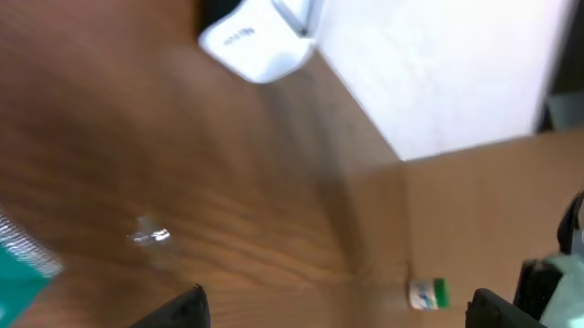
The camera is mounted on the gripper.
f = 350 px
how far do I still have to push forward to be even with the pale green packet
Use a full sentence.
Moving straight along its axis, the tool tip reaches the level of the pale green packet after 4.3 centimeters.
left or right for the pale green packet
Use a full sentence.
With the gripper as reference, the pale green packet sits to the left.
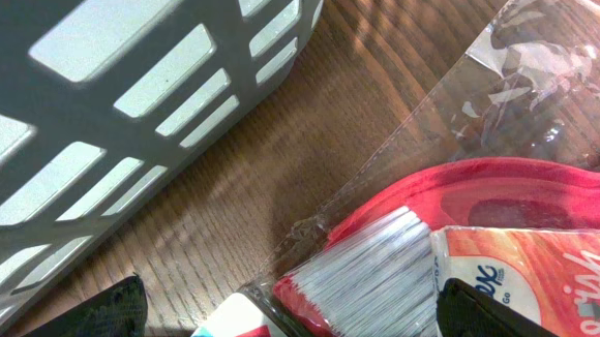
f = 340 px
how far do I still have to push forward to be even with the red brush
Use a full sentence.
Moving straight along its axis, the tool tip reaches the level of the red brush after 6.6 centimeters.
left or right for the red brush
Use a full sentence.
With the gripper as reference, the red brush sits to the right.
